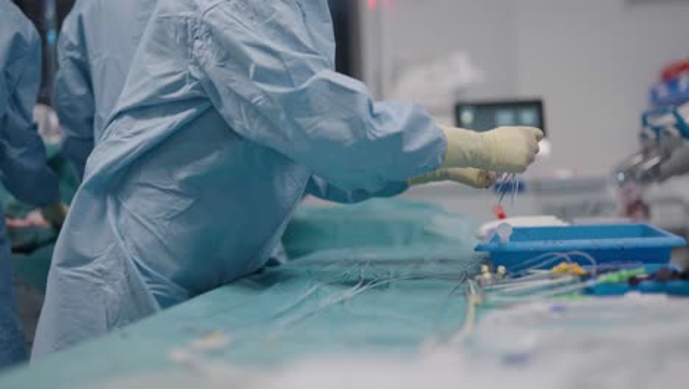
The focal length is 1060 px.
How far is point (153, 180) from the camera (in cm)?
183.7
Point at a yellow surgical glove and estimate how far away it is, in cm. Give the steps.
Pixel: (492, 148)
Opposite edges: (448, 149), (538, 148)
Size in pixels = sqrt((538 - 448)^2 + (149 - 148)^2) = 90 px
Real size ≈ 16.0 cm
Depth = focal length * real size / size in pixels = 1060 * 16.0 / 90 = 188.4 cm
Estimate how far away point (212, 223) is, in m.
1.851
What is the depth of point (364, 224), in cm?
259.4
